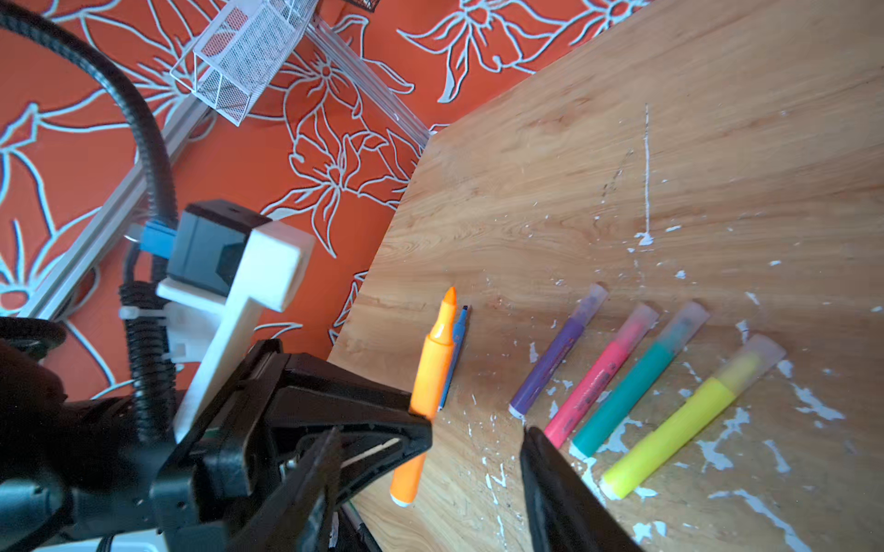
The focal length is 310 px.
Input: The yellow pen @ column 759, row 353 sits toward which compass direction, east or west, if this photo was taken with the camera level and looking south?
Output: west
Input: A point further along the ray from the blue pen @ column 462, row 330 past the yellow pen @ column 759, row 353 lies on which side of the yellow pen @ column 759, row 353, left or right?
Output: right
